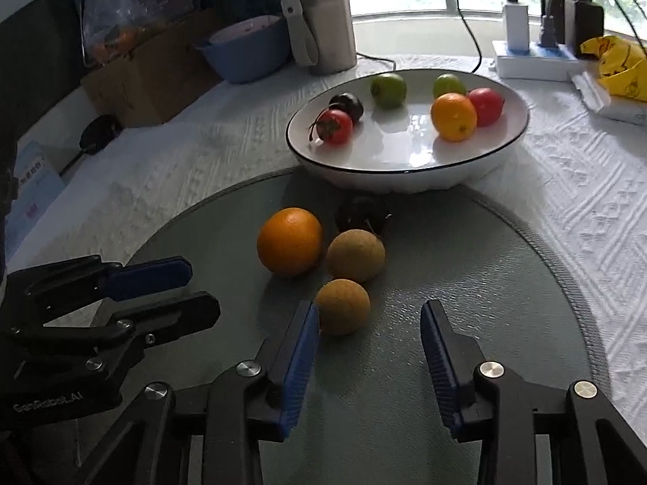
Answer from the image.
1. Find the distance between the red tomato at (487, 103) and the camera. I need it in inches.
The red tomato at (487, 103) sits about 8.6 inches away.
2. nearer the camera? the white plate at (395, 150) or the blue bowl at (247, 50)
The nearer one is the white plate.
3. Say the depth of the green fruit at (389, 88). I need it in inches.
Estimated at 10.5 inches.
